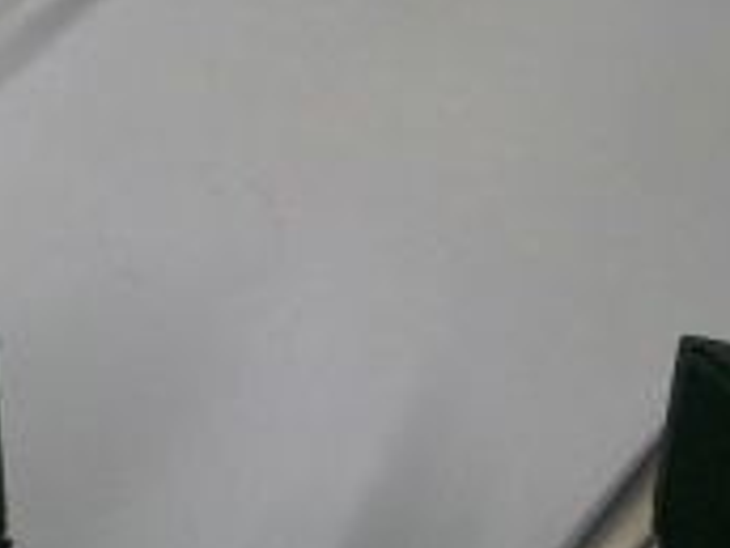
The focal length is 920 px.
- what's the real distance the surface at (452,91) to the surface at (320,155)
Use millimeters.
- 45 millimeters
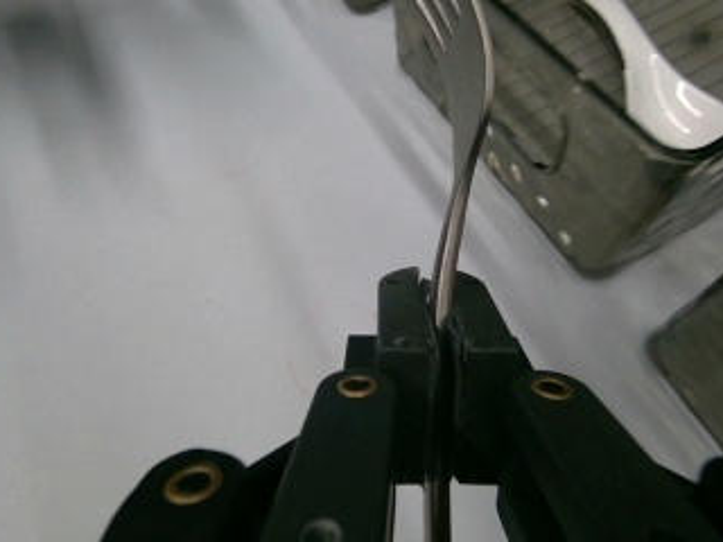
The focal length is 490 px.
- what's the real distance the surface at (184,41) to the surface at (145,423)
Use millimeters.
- 207 millimeters
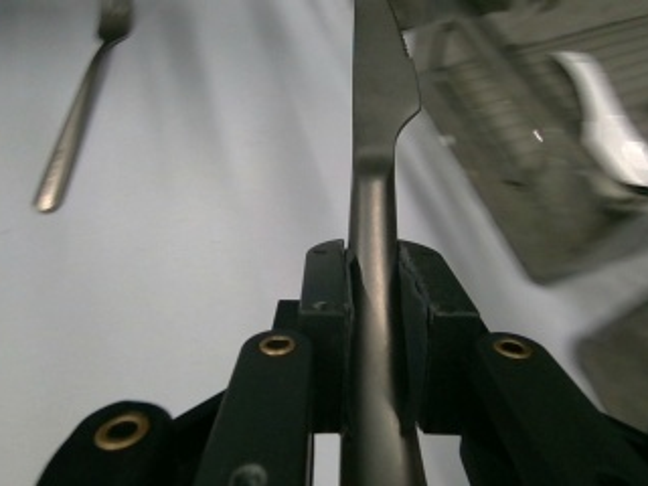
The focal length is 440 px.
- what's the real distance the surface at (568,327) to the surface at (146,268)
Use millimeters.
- 193 millimeters
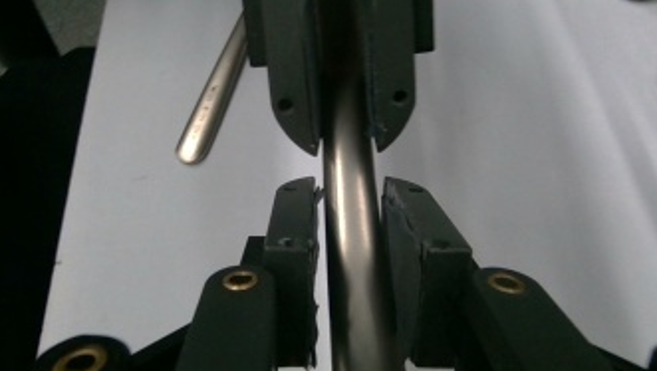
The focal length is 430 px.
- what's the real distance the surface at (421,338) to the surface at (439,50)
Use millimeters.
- 164 millimeters
